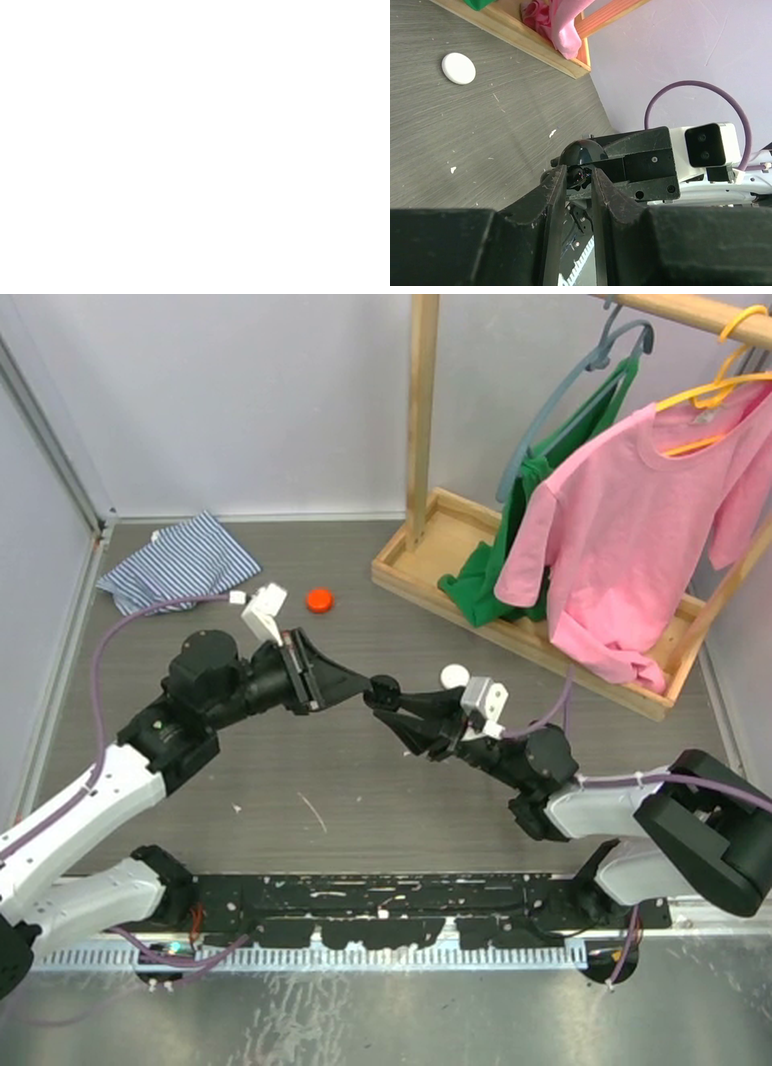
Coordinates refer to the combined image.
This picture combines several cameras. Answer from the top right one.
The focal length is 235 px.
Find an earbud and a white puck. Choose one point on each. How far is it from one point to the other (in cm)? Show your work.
Earbud: pixel (579, 174), depth ~ 16.3 cm
White puck: pixel (459, 67), depth ~ 35.8 cm
Offset in the image plane ~ 23.4 cm
Depth offset = 35.8 - 16.3 = 19.5 cm
Total distance = sqrt(offset in the image plane**2 + depth offset**2) = sqrt(23.4**2 + 19.5**2) = 30.5 cm
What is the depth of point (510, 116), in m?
0.442
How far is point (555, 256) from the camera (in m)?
0.090
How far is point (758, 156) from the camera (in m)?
0.360
